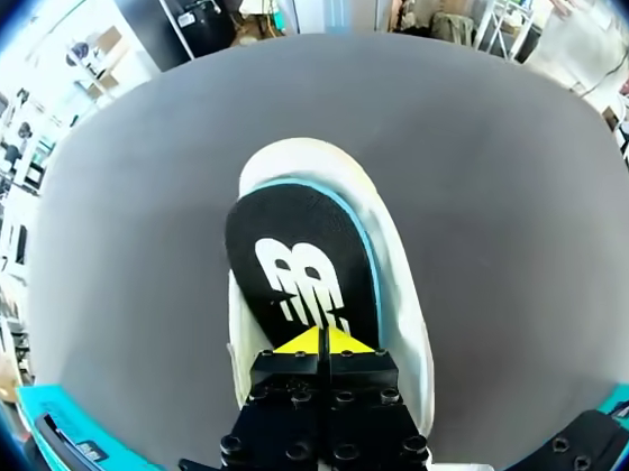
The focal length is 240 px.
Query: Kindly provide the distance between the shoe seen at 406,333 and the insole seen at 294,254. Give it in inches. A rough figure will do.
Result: About 2in.
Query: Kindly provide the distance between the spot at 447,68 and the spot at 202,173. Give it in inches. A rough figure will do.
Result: About 14in.
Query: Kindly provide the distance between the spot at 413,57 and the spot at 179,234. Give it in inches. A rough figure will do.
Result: About 15in.
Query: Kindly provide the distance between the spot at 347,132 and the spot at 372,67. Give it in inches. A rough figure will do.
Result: About 5in.
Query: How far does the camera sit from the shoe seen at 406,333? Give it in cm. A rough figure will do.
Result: 9cm from the camera.
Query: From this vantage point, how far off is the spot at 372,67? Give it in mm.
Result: The depth is 246mm.
